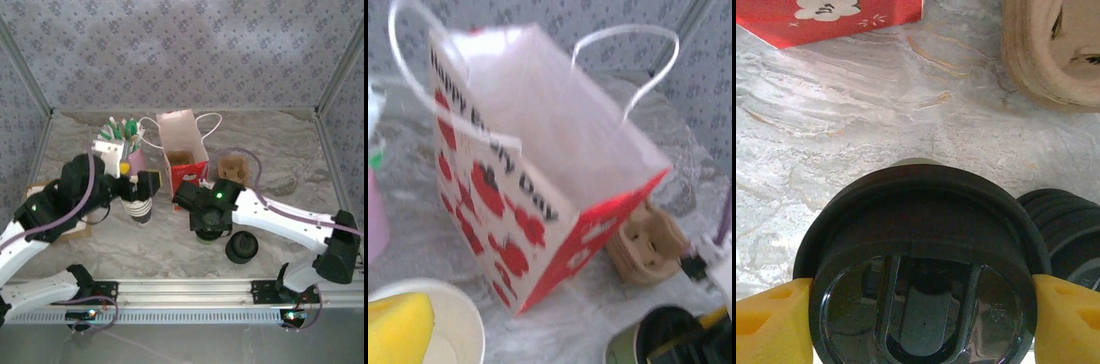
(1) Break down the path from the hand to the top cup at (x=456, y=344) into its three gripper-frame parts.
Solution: 116 millimetres to the left, 168 millimetres down and 120 millimetres forward
